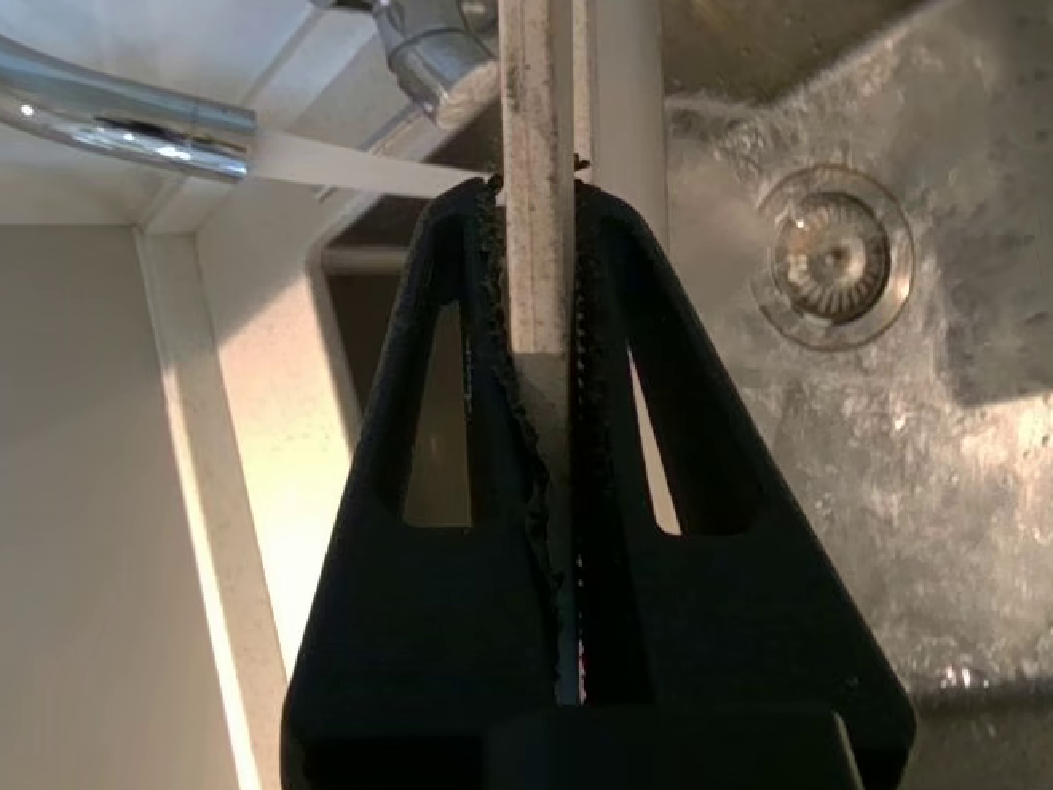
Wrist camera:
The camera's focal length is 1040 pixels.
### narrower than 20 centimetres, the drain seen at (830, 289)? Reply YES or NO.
YES.

